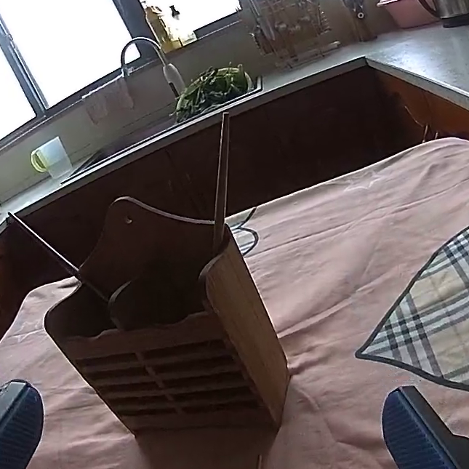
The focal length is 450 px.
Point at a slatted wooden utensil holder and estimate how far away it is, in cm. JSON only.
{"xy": [182, 346], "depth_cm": 29.9}
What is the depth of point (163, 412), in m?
0.349
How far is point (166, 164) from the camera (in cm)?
146.1
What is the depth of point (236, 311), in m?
0.297
